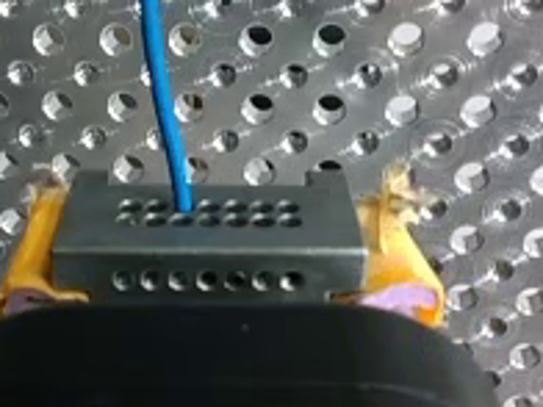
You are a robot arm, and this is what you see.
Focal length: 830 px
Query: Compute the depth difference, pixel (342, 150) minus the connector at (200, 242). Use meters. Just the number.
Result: 0.128
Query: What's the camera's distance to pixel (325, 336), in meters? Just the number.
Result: 0.085
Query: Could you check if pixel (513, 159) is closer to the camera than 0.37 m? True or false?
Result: True
